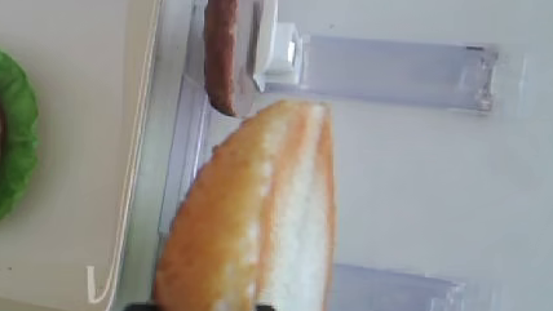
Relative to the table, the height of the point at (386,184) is 0 centimeters.
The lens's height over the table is 36 centimeters.
